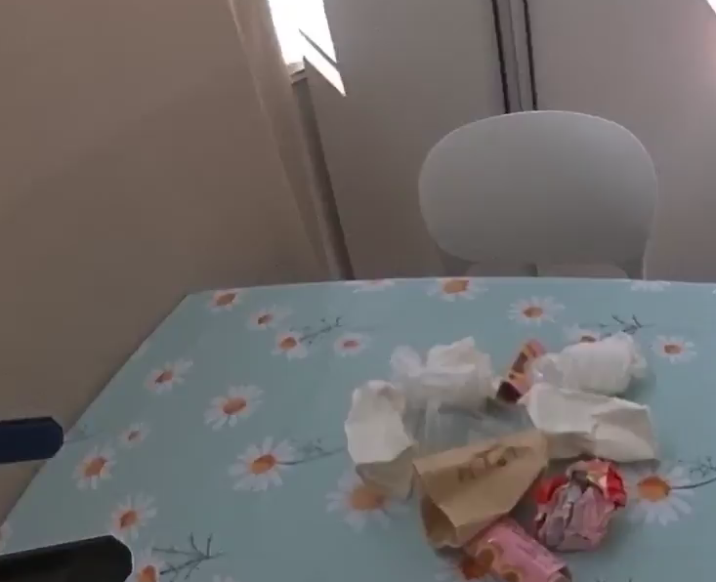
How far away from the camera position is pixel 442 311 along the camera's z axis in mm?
613

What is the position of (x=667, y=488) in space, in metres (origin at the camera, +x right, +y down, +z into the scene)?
(0.205, 0.128, 0.346)

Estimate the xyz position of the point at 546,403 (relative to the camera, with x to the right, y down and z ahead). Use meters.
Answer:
(0.126, 0.075, 0.385)

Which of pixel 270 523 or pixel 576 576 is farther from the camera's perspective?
pixel 270 523

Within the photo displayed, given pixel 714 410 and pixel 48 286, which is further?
pixel 48 286

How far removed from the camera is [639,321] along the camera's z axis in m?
0.515

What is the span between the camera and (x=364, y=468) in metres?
0.393

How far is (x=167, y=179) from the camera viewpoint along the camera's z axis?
2.656 feet

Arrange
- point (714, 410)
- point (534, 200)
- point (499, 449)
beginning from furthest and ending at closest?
point (534, 200) > point (714, 410) > point (499, 449)

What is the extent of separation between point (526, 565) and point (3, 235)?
598 mm

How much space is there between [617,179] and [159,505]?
0.805m

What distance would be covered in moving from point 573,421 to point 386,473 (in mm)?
133

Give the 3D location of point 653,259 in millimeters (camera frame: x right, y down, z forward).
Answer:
(687, -99, 1307)

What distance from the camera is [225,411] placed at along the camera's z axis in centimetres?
56.0

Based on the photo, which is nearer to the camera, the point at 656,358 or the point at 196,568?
the point at 196,568

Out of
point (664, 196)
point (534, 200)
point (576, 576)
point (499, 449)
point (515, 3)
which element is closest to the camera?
point (576, 576)

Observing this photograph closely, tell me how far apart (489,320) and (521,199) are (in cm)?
46.3

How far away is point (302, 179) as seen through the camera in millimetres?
1478

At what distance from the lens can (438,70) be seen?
129.5cm

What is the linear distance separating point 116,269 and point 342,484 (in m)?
0.449

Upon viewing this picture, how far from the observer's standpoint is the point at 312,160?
1.510 meters

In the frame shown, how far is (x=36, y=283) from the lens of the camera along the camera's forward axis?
61.1 centimetres

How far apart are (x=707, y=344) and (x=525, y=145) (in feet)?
1.896
